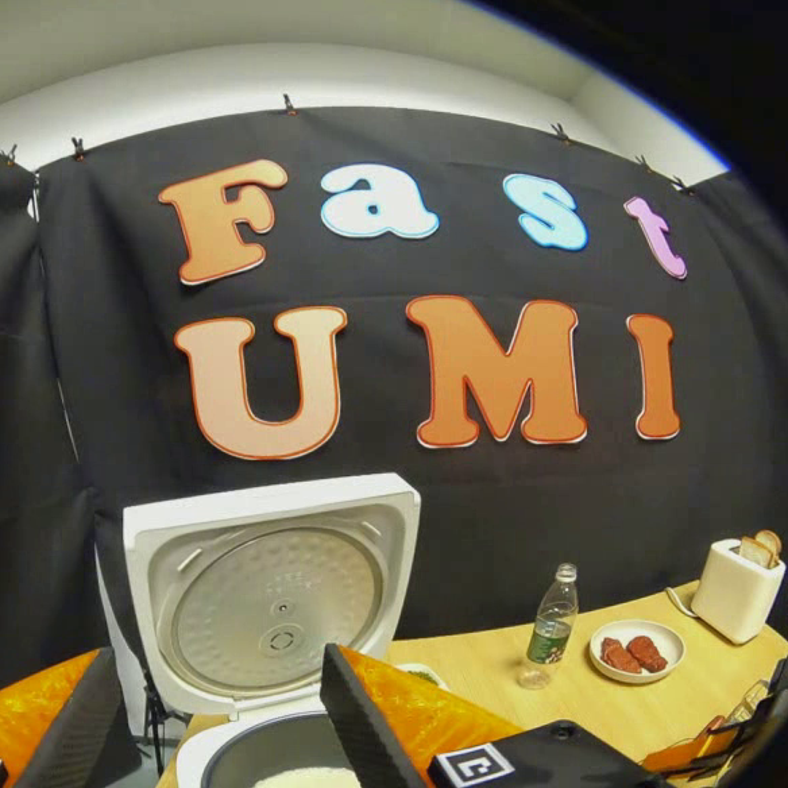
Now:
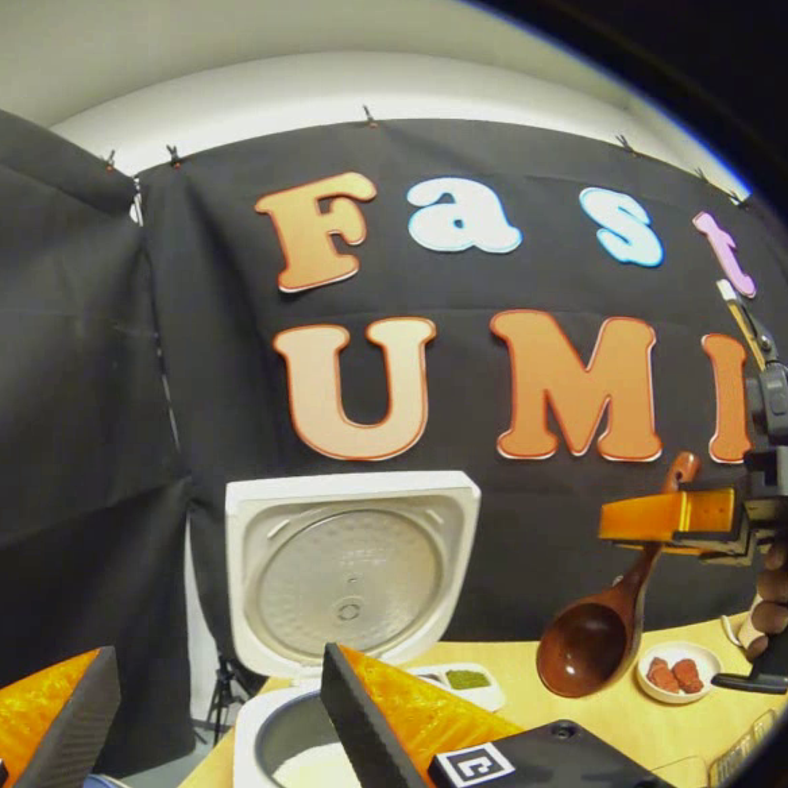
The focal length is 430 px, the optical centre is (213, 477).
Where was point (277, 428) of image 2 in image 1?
[181, 430]
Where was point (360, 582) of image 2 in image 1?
[292, 608]
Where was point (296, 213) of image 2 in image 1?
[201, 203]
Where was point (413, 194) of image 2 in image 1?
[326, 181]
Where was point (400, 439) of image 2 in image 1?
[312, 434]
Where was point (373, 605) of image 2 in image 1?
[308, 630]
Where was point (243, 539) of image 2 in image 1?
[149, 574]
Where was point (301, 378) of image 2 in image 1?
[205, 375]
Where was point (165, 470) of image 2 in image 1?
[64, 483]
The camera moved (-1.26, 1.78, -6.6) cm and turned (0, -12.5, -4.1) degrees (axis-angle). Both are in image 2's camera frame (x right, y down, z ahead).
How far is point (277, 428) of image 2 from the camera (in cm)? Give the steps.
Match in image 1: (181, 430)
Lens distortion: too large to triangulate
Depth ≈ 96.9 cm
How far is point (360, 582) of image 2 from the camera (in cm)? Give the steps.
Match in image 1: (292, 608)
Lens distortion: too large to triangulate
Depth ≈ 40.0 cm
